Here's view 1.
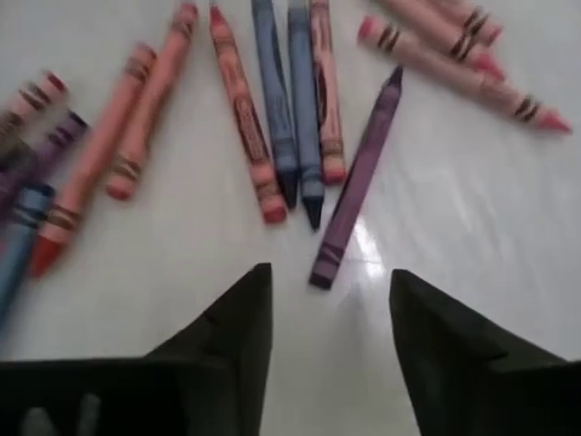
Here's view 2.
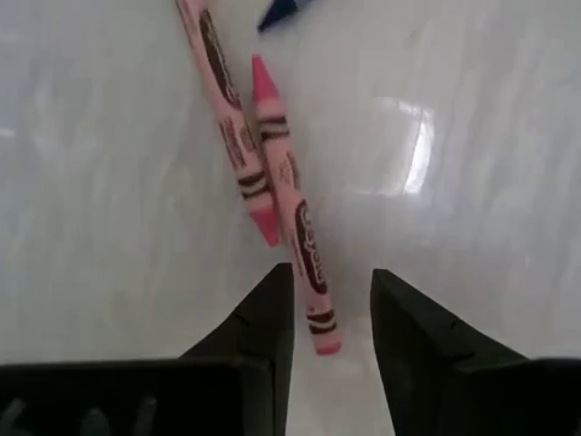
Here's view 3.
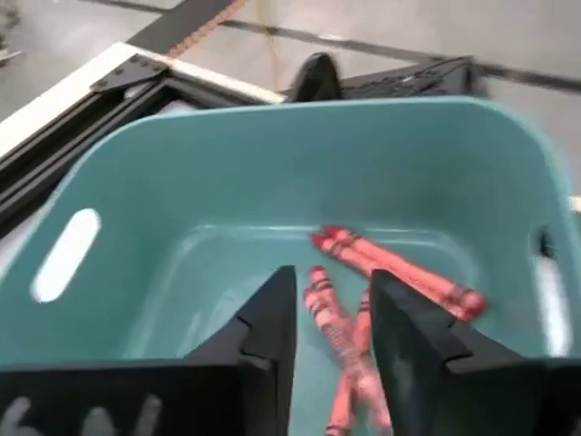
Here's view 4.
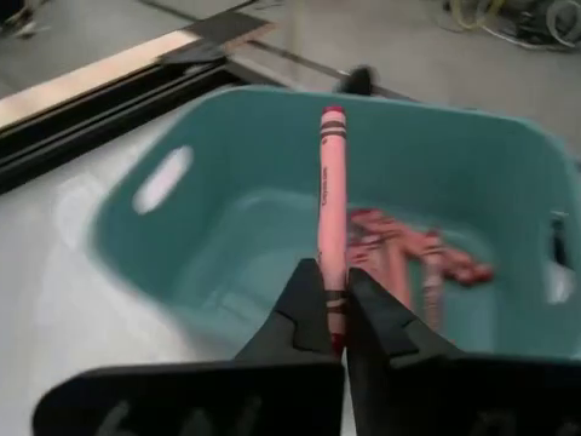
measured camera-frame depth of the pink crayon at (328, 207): 4 in
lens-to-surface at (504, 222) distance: 9 in
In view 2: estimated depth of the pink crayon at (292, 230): 5 in
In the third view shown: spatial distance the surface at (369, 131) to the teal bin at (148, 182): 5 in
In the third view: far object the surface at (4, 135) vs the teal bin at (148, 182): the surface at (4, 135)
